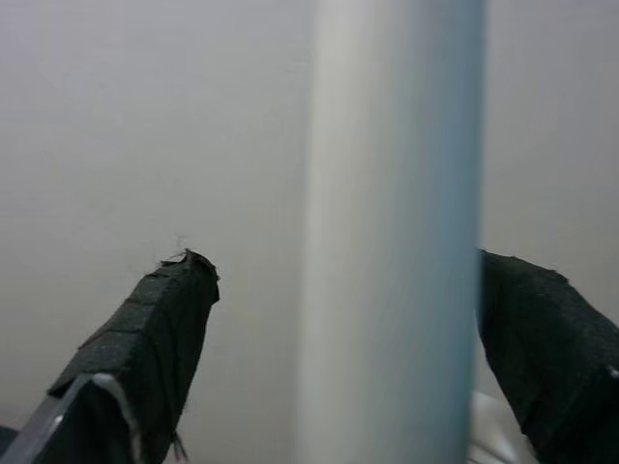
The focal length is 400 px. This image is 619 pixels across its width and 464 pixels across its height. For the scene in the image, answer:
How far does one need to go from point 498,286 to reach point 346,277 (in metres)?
0.035

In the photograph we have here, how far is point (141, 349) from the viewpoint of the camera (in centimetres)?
6.4

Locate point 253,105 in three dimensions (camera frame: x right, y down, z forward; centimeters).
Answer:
(-5.7, -12.0, 38.1)

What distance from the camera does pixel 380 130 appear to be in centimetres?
7.0

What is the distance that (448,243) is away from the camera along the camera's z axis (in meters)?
0.071

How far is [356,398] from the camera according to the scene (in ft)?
0.237

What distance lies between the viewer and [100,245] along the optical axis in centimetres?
41.0

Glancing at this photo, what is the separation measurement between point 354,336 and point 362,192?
0.026 m

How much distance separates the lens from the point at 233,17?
0.365 metres

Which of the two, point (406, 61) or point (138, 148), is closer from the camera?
point (406, 61)

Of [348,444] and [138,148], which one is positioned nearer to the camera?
[348,444]

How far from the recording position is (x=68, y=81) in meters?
0.379

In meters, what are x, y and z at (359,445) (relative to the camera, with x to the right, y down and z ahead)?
(0.008, 0.039, 0.073)

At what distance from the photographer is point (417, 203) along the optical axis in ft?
0.223

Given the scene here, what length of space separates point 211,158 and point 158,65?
98 millimetres

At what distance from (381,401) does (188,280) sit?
45 mm

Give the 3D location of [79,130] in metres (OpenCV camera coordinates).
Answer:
(-0.229, -0.098, 0.389)

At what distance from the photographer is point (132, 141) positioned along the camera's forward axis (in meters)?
0.390
